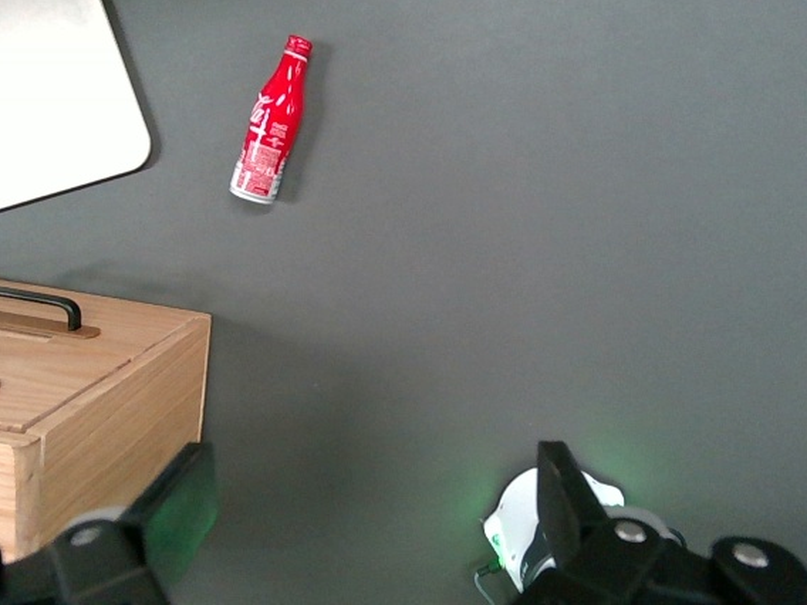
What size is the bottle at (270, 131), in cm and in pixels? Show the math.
Physical size ≈ 18.9 cm
Opposite edges: (251, 199), (299, 37)
Size in pixels = sqrt((299 - 251)^2 + (199 - 37)^2) = 169 px
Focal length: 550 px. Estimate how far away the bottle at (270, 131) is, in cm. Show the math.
Depth = focal length * physical size / size in pixels = 550 * 18.9 / 169 = 61.5 cm
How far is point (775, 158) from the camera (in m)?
0.64
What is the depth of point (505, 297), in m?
0.68
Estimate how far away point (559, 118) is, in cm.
63.9
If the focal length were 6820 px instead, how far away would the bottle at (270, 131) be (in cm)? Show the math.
Depth = focal length * physical size / size in pixels = 6820 * 18.9 / 169 = 762.7 cm
